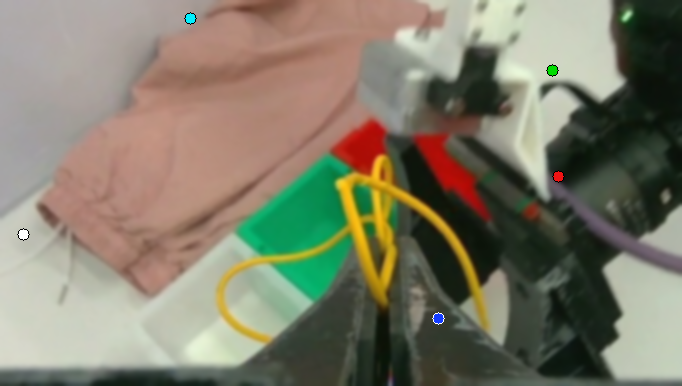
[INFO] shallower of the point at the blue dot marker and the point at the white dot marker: point at the blue dot marker
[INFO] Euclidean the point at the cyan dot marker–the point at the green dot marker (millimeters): 460
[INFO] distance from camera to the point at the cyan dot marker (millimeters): 827
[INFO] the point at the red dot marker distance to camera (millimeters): 255
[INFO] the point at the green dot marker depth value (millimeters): 766
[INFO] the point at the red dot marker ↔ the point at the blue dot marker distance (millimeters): 179
